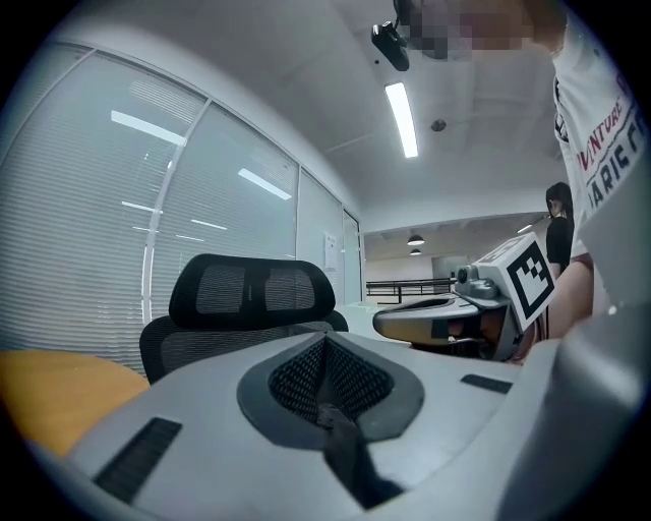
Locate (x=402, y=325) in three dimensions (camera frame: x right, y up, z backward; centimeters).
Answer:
(7.0, -6.1, -12.5)

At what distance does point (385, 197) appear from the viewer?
3043 mm

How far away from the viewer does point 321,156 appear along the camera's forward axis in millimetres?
2059

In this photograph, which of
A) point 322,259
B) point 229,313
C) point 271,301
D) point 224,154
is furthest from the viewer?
point 322,259

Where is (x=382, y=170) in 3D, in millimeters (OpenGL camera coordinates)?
(1225, 1890, -2917)

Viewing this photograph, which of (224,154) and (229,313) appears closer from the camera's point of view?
(229,313)

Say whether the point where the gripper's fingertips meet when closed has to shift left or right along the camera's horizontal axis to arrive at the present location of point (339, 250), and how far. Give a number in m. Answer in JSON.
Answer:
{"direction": "right", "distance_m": 0.190}

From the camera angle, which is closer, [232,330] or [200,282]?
[200,282]

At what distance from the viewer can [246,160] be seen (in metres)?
1.000

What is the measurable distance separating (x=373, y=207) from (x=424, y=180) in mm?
1213

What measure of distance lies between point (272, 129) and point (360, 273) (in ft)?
8.976

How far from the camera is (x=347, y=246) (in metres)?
2.583

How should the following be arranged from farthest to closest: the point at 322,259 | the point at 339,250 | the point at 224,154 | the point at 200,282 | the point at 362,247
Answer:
the point at 362,247
the point at 339,250
the point at 322,259
the point at 224,154
the point at 200,282

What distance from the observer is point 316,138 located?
6.476 ft

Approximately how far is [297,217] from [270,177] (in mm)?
454

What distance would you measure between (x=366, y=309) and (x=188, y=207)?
1.676 metres

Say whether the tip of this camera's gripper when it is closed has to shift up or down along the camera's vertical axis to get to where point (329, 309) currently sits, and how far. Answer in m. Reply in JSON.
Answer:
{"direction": "down", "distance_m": 0.077}

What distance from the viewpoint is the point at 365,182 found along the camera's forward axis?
10.541 feet

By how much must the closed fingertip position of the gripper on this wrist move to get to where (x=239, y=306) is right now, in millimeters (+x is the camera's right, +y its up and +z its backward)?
(-200, -54, -198)

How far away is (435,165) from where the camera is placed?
2.494 metres

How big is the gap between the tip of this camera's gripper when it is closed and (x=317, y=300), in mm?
272

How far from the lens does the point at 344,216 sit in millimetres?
2615

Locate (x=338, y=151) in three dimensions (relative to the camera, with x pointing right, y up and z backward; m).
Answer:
(0.216, 1.869, -2.347)

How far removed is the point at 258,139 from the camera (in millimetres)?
1096

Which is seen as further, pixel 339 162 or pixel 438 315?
pixel 339 162

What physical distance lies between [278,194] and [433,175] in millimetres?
3121

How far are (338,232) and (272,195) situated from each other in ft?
4.096
